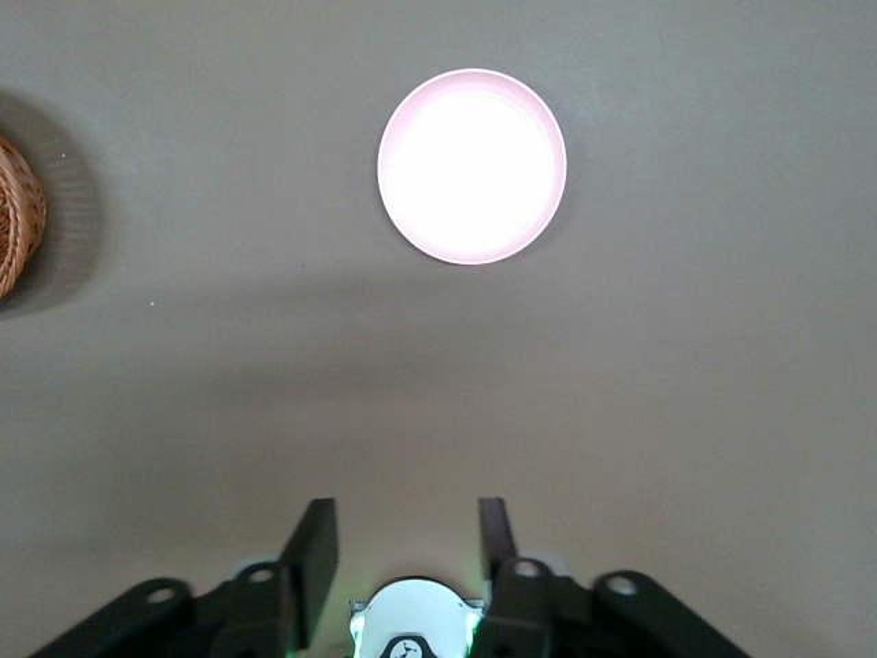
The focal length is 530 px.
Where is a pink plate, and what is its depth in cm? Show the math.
Pixel: (473, 154)
Edge pixels: (472, 69), (472, 263)
Size in the image = 263 - 69 = 194 px
True size ≈ 19.6 cm
Depth = focal length × true size / size in the image = 530 × 19.6 / 194 = 53.5 cm
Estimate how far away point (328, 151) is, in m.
0.57
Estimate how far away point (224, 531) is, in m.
0.71
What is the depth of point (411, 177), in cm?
56.5
